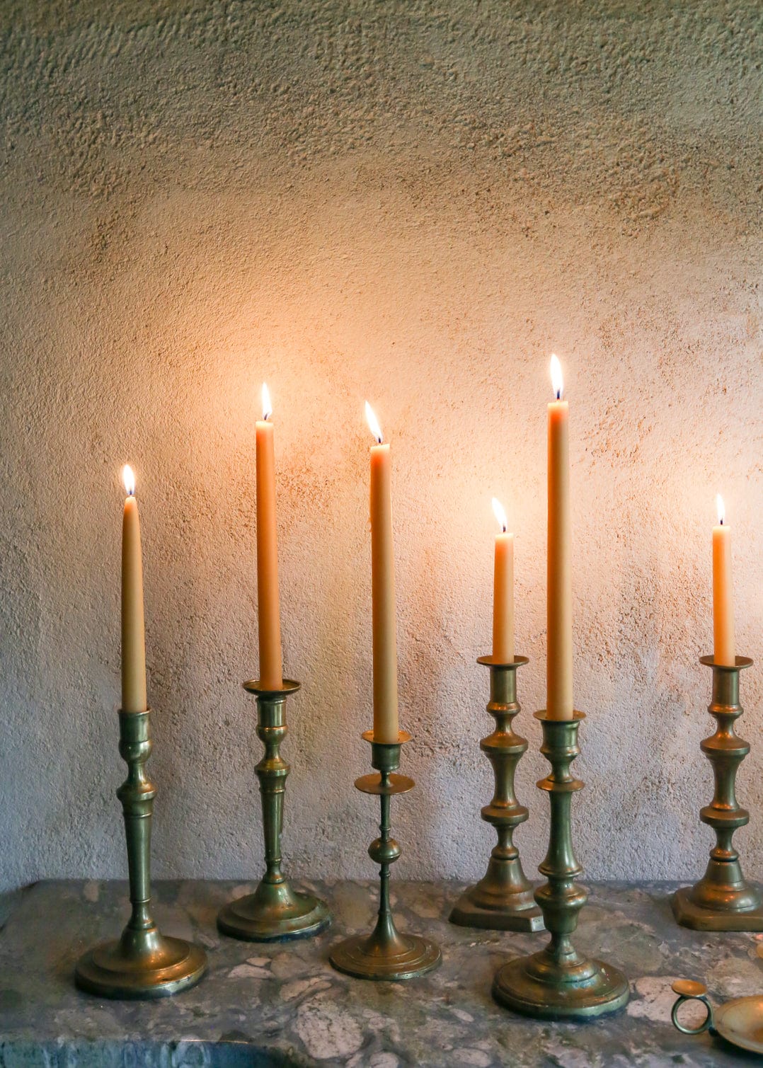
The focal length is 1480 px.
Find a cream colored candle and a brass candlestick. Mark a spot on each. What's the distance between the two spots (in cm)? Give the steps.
Cream colored candle: pixel (559, 558), depth: about 113.2 cm
Brass candlestick: pixel (561, 908), depth: about 112.9 cm
Offset across the image: about 26.8 cm
Depth offset = 113.2 - 112.9 = 0.3 cm
Straight-line distance = sqrt(offset across the image^2 + depth offset^2) = sqrt(26.8^2 + 0.3^2) = 26.8 cm
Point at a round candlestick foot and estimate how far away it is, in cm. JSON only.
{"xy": [560, 989], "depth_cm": 112.4}
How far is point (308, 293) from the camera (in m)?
1.373
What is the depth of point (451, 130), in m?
1.365
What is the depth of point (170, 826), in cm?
137.8
